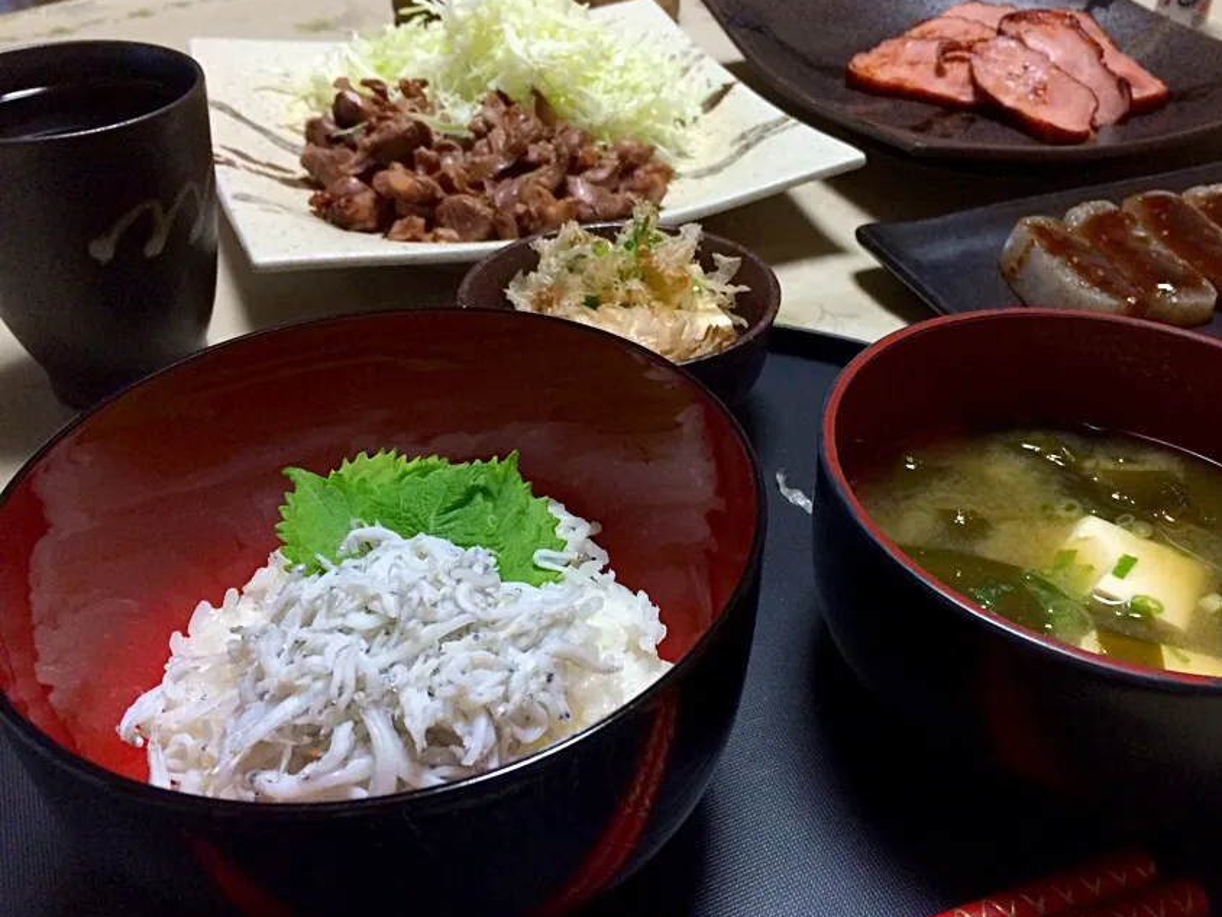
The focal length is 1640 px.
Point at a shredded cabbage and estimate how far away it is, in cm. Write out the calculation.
Position in the image: (529, 60)
Opposite edges: (340, 48), (711, 89)
Size in the image = √((711 − 340)² + (89 − 48)²) = 373 px
Physical size ≈ 13.8 cm
Depth = focal length × physical size / size in the image = 1640 × 13.8 / 373 = 60.7 cm
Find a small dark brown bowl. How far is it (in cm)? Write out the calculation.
Position in the image: (704, 368)
Opposite edges: (475, 264), (770, 331)
Size in the image = √((770 − 475)² + (331 − 264)²) = 303 px
Physical size ≈ 8.3 cm
Depth = focal length × physical size / size in the image = 1640 × 8.3 / 303 = 44.9 cm
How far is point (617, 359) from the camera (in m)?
0.374
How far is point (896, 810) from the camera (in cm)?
34.9
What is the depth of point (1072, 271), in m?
0.491
